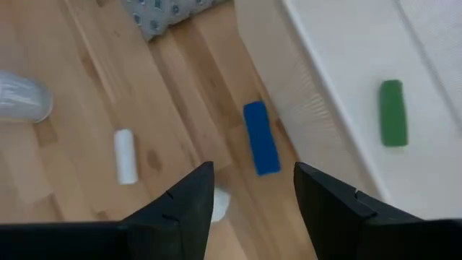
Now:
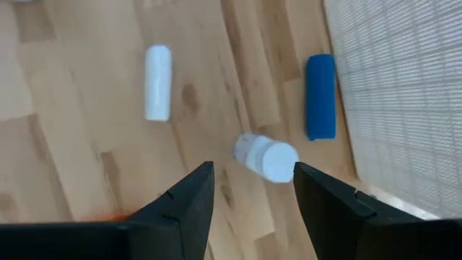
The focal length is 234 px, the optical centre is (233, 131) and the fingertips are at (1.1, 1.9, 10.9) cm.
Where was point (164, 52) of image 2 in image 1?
[127, 133]
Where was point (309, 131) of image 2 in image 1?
[258, 168]
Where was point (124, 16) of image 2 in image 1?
[99, 114]
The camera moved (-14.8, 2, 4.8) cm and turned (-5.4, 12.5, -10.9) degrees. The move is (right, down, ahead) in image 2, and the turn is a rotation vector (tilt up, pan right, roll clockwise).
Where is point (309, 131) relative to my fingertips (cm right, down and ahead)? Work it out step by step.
In image 1: (258, 168)
Lens distortion: small
Corrected for the turn = (258, 168) rotated by (5.4, -12.5, 10.9) degrees = (202, 145)
Disparity in x = 202 − 309 = -107 px
Pixels from centre = 202 − 233 = -31 px
Depth = (focal length × move right − pixels from centre × move ahead) ÷ disparity = (234 × (-14.8) − (-31) × 4.8) ÷ (-107) = (-3463.2 − (-148.8)) ÷ (-107) = -3314.4 ÷ (-107) = 31.0 cm
Right of the camera = (x − centre x) × depth ÷ focal length = (309 − 233) × 31.0 ÷ 234 = 10.1 cm
Down from the camera = (y − centre y) × depth ÷ focal length = (131 − 131) × 31.0 ÷ 234 = 0.0 cm
Offset = (right, down, depth) − fingertips = (10.1, 0.0, 31.0) − (1.1, 1.9, 10.9) = (9.0, -1.9, 20.1) cm
If I closed now, would that point be between the fingertips? no
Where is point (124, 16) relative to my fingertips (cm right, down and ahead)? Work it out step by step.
In image 1: (99, 114)
Lens distortion: small
Corrected for the turn = (99, 114) rotated by (5.4, -12.5, 10.9) degrees = (26, 51)
Disparity in x = 26 − 124 = -98 px
Pixels from centre = 26 − 233 = -207 px
Depth = (focal length × move right − pixels from centre × move ahead) ÷ disparity = (234 × (-14.8) − (-207) × 4.8) ÷ (-98) = (-3463.2 − (-993.6)) ÷ (-98) = -2469.6 ÷ (-98) = 25.2 cm
Right of the camera ≈ -11.9 cm
Down from the camera ≈ -12.6 cm
Offset = (right, down, depth) − fingertips = (-11.9, -12.6, 25.2) − (1.1, 1.9, 10.9) = (-13.0, -14.5, 14.3) cm
If I closed now, would that point be between the fingertips? no
